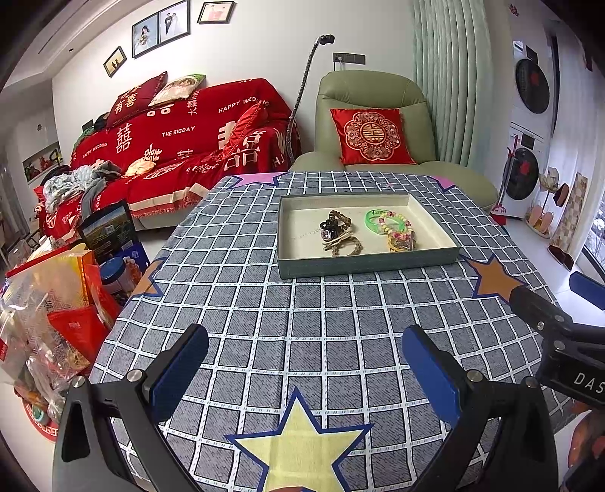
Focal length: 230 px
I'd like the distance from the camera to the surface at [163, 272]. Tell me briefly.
Around 34.3 centimetres.
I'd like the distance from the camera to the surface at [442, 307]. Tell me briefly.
Around 27.2 centimetres.
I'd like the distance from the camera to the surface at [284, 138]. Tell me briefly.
Around 110.7 centimetres.
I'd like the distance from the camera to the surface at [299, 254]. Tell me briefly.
Around 36.5 centimetres.
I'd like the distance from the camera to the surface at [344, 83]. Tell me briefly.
Around 113.9 centimetres.
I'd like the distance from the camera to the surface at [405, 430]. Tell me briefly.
Around 16.0 centimetres.
